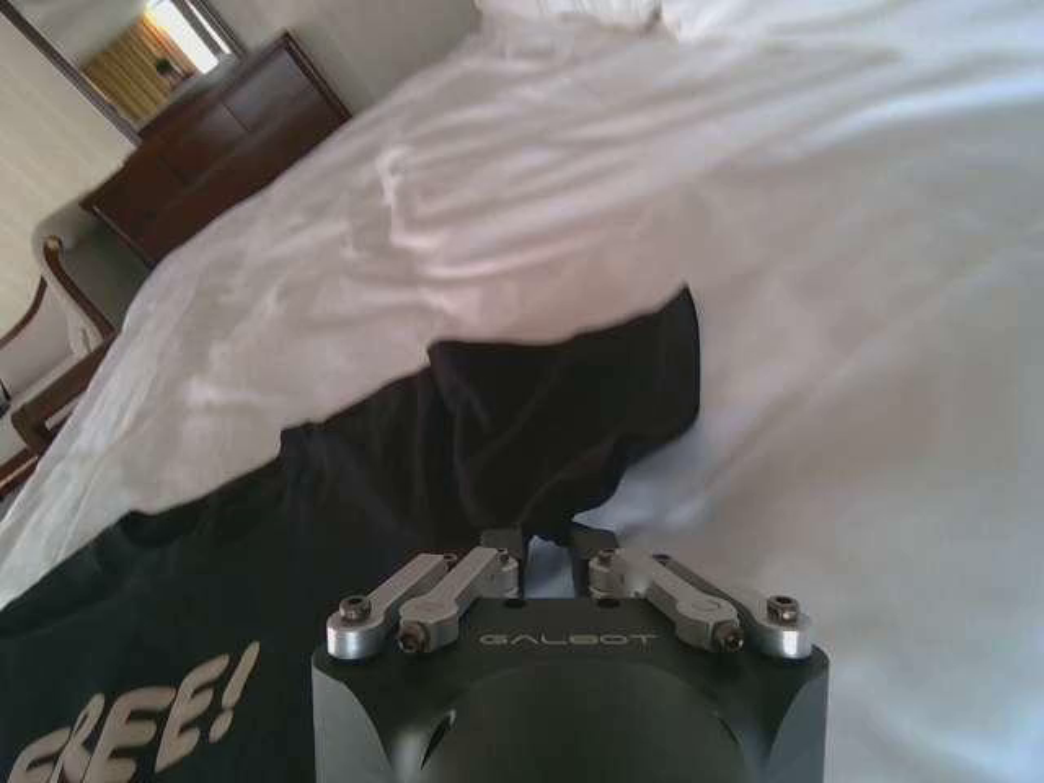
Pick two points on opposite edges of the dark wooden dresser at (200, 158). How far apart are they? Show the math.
True size: about 113.1 cm
Opposite edges: (112, 225), (315, 72)
Size in the image = sqrt((315 - 112)^2 + (225 - 72)^2) = 254 px
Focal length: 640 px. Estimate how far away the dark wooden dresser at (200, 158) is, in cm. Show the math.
Distance = focal length * true size / size in the image = 640 * 113.1 / 254 = 285.0 cm
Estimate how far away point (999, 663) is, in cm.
15.7
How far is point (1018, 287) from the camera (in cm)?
22.0
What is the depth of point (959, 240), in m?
0.247
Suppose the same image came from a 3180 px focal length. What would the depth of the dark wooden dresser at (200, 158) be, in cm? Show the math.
Distance = focal length * true size / size in the image = 3180 * 113.1 / 254 = 1416.0 cm
